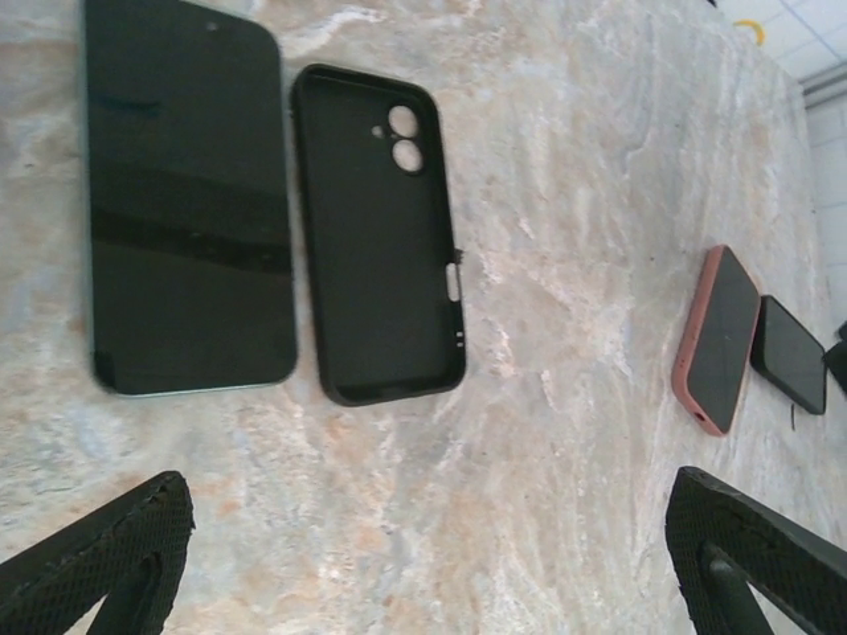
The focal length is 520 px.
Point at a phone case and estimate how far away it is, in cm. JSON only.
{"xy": [377, 252], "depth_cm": 23.9}
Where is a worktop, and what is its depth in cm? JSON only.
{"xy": [596, 159], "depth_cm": 35.4}
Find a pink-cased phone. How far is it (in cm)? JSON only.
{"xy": [719, 338], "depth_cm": 40.1}
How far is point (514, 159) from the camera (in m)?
0.305
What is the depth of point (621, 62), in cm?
39.2
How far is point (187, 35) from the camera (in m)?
0.193
